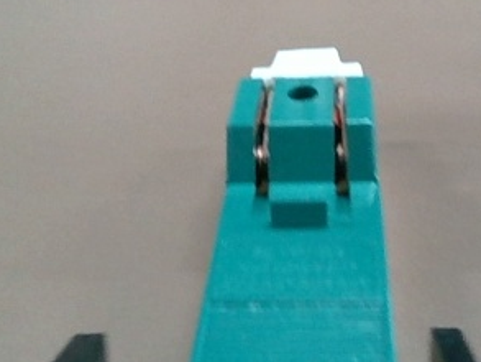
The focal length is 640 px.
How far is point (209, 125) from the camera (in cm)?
25.4
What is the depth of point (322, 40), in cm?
31.6
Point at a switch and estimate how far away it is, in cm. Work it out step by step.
Location: (297, 254)
Opposite edges: (209, 273), (388, 273)
Apparent span = 388 - 209 = 179 px
Physical span ≈ 4.0 cm
Depth = focal length * physical span / apparent span = 640 * 4.0 / 179 = 14.3 cm
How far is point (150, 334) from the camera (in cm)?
16.8
